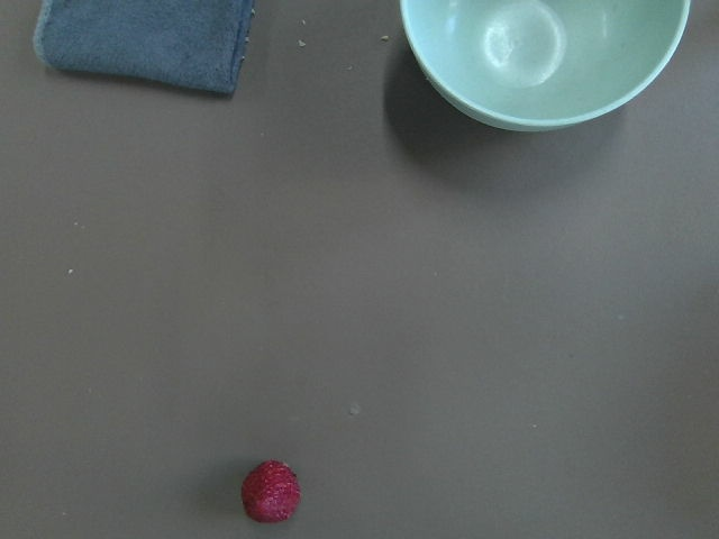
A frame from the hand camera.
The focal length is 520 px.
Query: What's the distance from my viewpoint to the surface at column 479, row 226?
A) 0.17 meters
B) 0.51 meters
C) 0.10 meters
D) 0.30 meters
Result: D
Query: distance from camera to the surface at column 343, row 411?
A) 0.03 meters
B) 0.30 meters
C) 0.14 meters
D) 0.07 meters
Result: B
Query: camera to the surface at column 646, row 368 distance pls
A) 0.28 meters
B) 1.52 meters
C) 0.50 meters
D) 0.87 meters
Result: A
